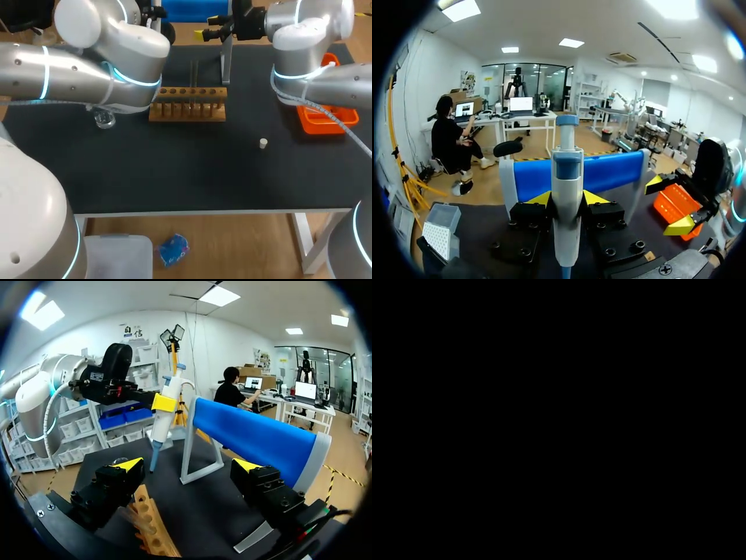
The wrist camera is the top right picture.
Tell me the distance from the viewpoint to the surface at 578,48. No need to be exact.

Its depth is about 306 cm.

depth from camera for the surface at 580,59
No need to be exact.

It's roughly 375 cm from the lens.

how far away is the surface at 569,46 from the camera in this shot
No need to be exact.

Depth: 286 cm.

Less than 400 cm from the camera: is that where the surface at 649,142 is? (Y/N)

Y.

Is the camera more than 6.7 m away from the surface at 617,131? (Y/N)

N.

